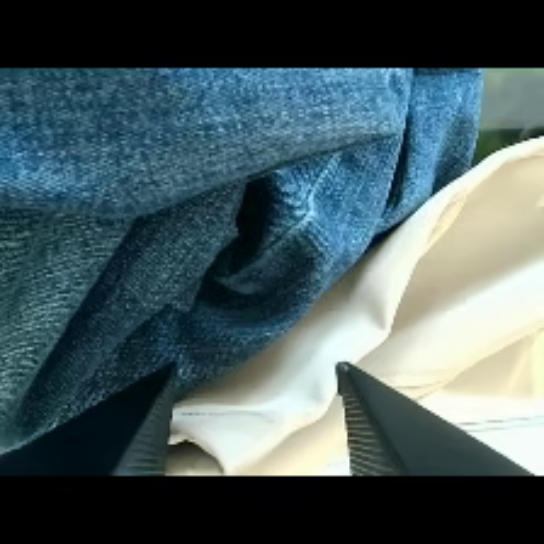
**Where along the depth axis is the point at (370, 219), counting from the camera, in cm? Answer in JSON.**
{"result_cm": 19.5}

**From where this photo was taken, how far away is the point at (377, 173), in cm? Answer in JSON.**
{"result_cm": 19.9}

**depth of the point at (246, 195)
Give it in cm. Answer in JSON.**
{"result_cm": 17.4}

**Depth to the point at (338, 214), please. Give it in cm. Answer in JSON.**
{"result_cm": 19.0}

